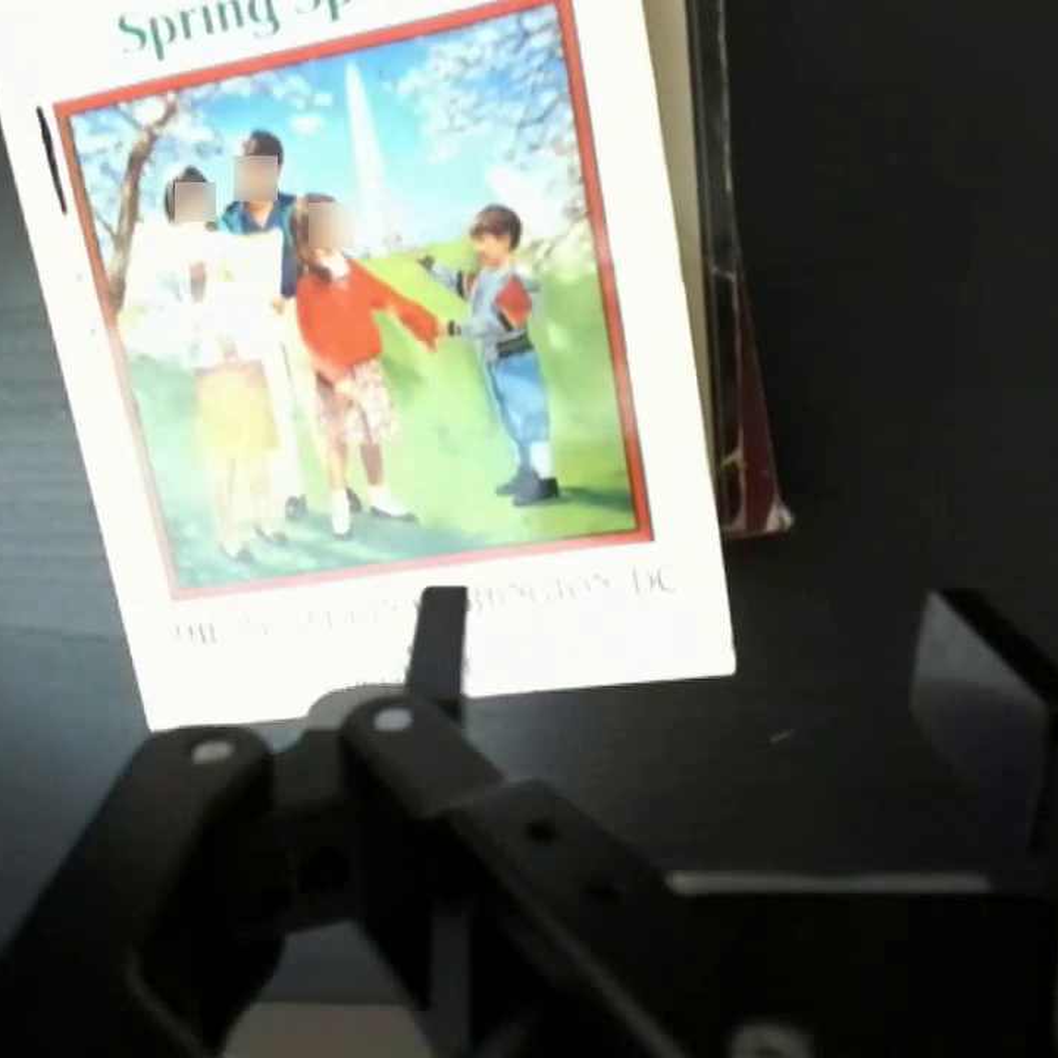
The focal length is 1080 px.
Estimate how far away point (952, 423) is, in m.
0.26
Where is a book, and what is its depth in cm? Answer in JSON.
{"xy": [344, 181], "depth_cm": 22.7}
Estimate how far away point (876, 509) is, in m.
0.26
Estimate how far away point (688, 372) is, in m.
0.23
